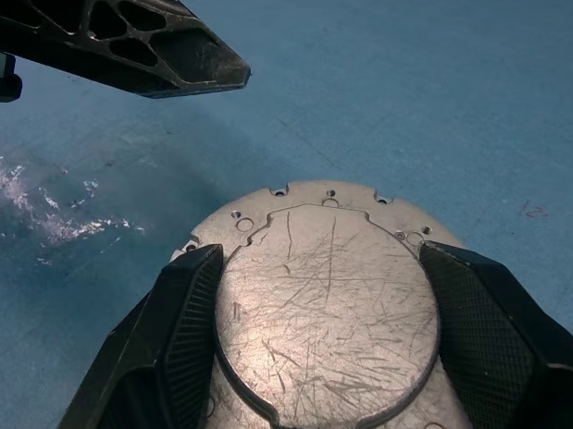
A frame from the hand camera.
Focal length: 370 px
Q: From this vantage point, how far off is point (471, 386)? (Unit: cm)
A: Somewhere near 7cm.
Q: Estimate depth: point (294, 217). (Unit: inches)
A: About 4in from the camera.
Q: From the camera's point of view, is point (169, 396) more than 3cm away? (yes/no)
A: yes
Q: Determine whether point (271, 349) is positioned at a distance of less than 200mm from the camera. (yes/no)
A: yes
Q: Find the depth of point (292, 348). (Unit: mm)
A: It's about 82mm away.
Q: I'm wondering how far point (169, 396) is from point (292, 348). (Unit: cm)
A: That's roughly 3cm.
